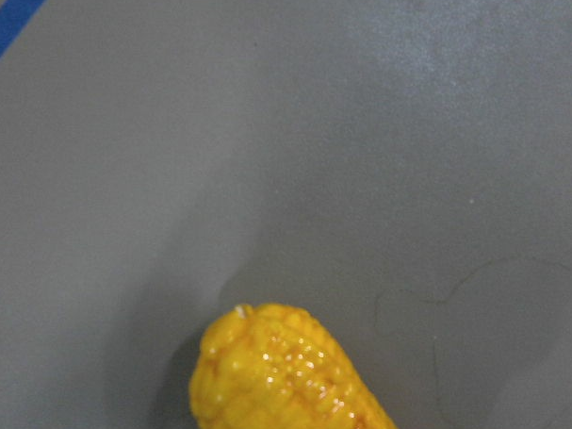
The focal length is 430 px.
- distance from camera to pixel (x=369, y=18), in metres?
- 0.148 m
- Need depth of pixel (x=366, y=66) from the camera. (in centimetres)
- 14.9 cm
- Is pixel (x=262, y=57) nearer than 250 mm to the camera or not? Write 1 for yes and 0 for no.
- 1
